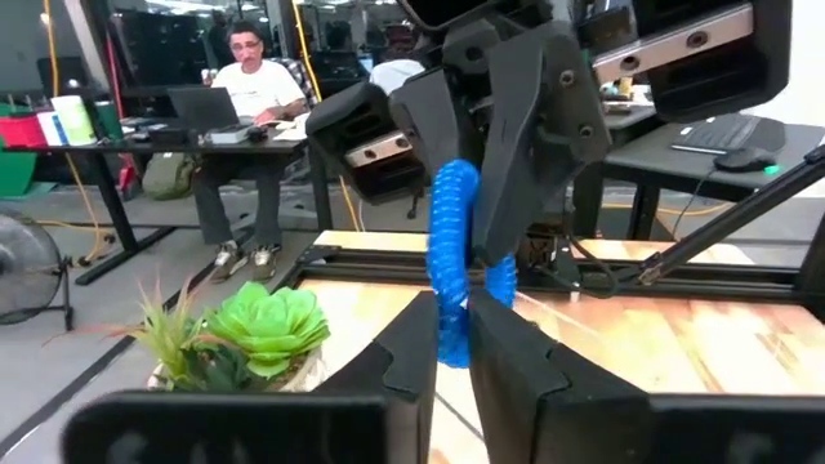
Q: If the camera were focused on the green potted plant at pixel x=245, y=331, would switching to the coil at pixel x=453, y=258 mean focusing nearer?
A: yes
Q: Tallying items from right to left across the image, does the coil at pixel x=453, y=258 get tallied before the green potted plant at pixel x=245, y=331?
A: yes
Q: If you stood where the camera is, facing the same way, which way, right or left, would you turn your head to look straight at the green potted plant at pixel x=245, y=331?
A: left
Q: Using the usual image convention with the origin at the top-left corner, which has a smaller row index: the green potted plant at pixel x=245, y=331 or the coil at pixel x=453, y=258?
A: the coil
